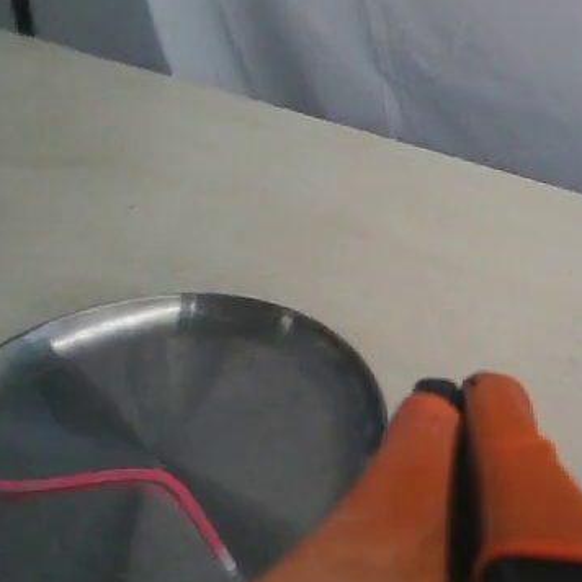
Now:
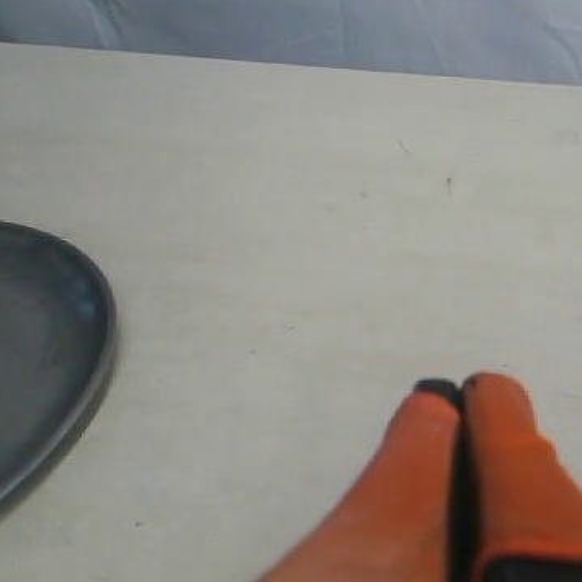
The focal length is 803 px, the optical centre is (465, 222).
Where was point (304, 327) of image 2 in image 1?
hidden
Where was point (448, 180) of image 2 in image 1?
out of view
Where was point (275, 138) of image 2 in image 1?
[530, 269]
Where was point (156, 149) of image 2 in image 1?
[427, 261]
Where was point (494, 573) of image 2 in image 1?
on the gripper
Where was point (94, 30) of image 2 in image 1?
[385, 113]
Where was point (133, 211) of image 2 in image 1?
[403, 326]
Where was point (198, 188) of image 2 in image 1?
[459, 313]
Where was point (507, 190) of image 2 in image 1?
out of view
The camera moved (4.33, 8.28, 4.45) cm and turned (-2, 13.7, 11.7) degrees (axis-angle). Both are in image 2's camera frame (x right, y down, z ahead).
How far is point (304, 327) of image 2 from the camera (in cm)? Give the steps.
In image 1: hidden, so can't triangulate
Estimated depth ≈ 41.6 cm
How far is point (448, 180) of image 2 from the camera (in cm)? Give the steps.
In image 1: out of view, so can't triangulate
Estimated depth ≈ 54.5 cm
